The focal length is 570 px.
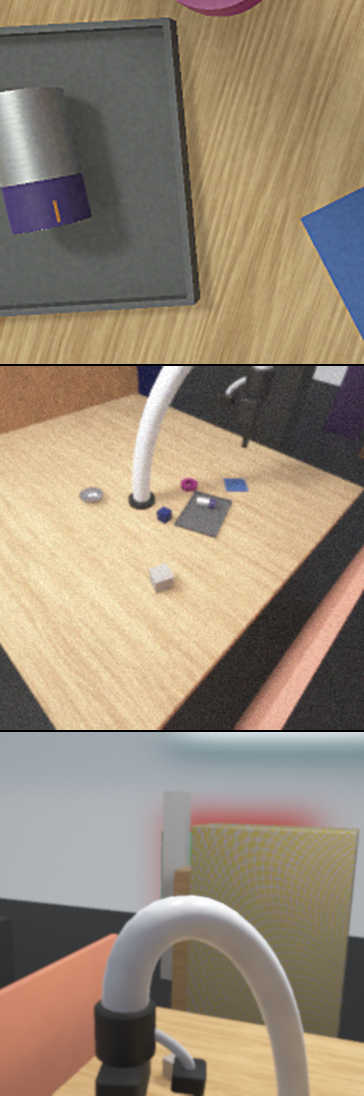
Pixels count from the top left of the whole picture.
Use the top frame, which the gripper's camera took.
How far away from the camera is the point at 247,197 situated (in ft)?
0.94

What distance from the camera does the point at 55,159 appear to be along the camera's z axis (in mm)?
280

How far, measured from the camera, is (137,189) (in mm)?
300

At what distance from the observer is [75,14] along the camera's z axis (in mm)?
302

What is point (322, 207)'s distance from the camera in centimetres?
27.7

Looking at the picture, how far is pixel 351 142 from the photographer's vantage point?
0.882 ft

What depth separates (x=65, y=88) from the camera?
0.30 metres

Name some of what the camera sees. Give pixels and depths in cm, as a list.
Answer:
- battery (36, 158): 27.8 cm

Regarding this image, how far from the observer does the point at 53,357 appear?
0.33m
